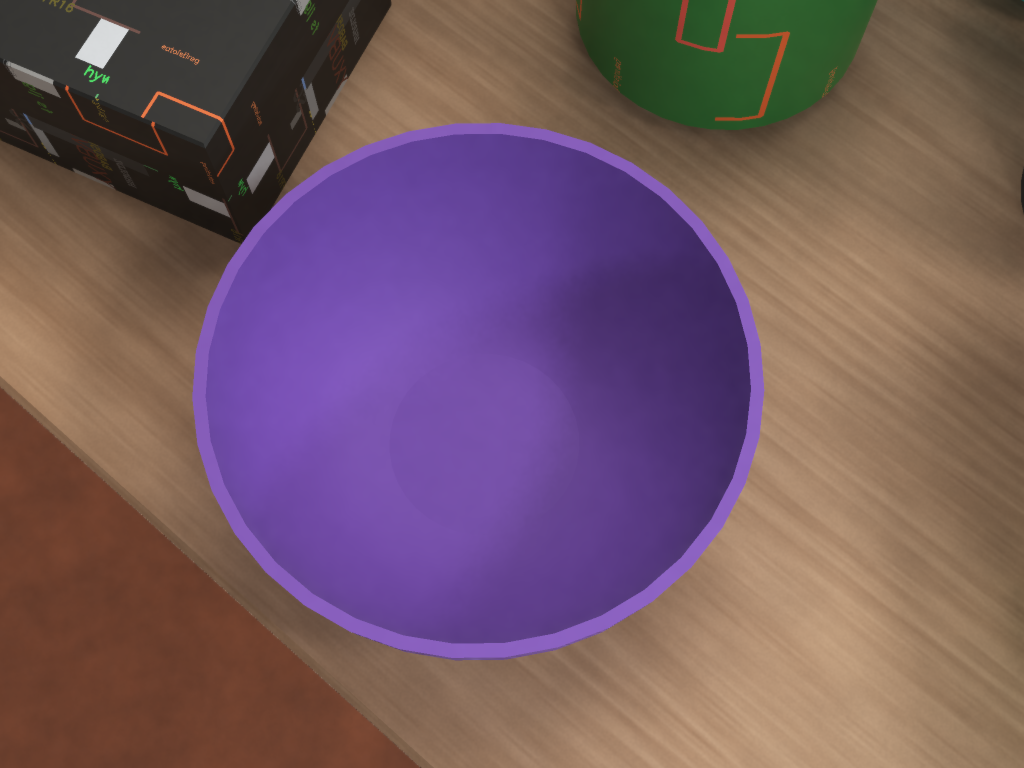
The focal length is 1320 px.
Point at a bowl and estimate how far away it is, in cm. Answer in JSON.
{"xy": [478, 391], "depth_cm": 35.6}
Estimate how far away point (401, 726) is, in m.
0.330
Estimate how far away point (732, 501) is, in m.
0.290
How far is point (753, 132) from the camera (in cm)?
38.8
